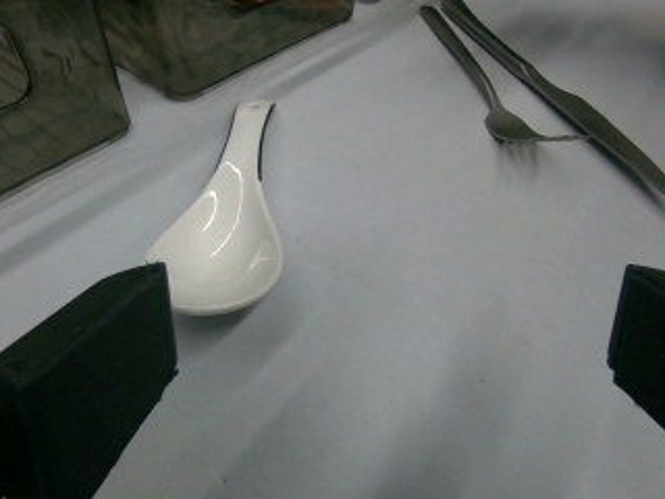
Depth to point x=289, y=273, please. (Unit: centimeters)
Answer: Approx. 16.3 cm
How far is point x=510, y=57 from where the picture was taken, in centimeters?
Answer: Approx. 27.3 cm
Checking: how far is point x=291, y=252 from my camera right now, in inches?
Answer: Approx. 6.7 in
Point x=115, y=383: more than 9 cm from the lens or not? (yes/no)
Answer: No
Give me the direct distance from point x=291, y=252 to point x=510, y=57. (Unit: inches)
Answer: Approx. 7.9 in
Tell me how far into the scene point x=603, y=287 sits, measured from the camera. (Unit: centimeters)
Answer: Approx. 17.0 cm
